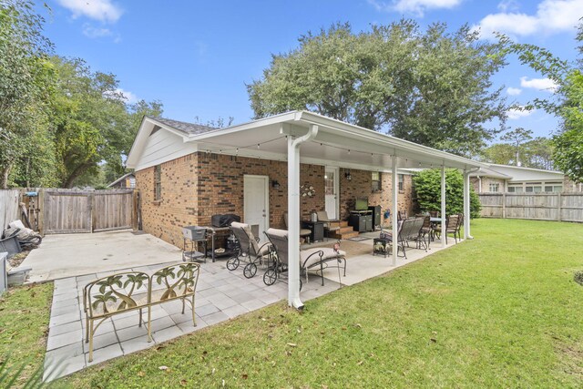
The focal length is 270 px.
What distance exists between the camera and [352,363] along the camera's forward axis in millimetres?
2814

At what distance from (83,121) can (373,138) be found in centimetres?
1976

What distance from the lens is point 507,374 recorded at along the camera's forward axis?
265 cm

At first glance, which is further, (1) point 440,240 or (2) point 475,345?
(1) point 440,240

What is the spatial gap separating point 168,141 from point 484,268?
30.4ft

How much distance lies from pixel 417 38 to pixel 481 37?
385cm

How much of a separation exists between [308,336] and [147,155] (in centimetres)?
1020

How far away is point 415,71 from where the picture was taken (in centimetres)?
1556

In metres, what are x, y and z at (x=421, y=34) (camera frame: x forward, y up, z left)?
(16.92, 10.10, -8.18)

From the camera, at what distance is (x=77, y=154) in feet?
59.0

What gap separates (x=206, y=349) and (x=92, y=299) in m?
2.49

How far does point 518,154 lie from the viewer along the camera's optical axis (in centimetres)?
3397

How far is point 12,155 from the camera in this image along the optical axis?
8328 mm

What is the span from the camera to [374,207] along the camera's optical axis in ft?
39.8

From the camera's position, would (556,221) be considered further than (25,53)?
Yes

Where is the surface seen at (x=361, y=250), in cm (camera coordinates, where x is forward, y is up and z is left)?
(802, -166, -208)

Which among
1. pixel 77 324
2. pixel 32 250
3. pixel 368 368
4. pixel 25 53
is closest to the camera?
pixel 368 368

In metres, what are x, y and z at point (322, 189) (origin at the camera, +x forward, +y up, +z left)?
(10.18, 0.21, -1.16)

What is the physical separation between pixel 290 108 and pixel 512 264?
45.7 feet

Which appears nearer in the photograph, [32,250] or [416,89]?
[32,250]

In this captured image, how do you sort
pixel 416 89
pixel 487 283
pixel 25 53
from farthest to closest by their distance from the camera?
pixel 416 89
pixel 25 53
pixel 487 283

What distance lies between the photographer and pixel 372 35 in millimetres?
17141

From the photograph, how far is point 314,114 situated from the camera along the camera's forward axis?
380cm
